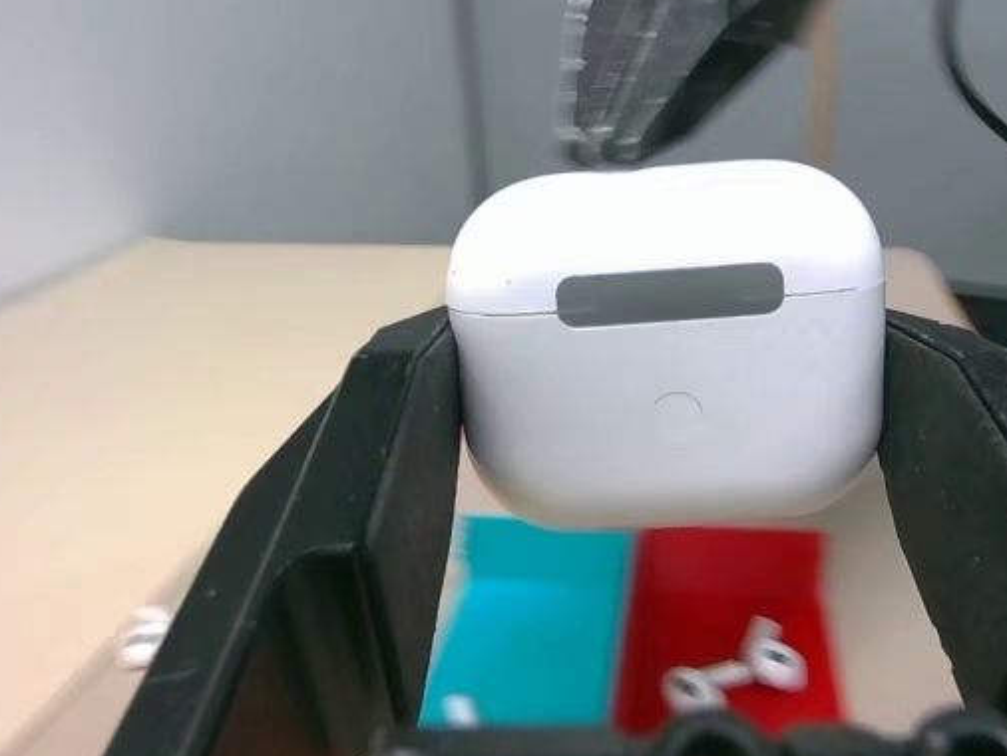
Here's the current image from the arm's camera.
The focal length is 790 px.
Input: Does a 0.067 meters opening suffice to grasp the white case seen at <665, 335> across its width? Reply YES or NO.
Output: YES
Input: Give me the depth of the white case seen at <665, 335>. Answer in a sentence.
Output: The white case seen at <665, 335> appears at a camera distance of 8.8 centimeters.
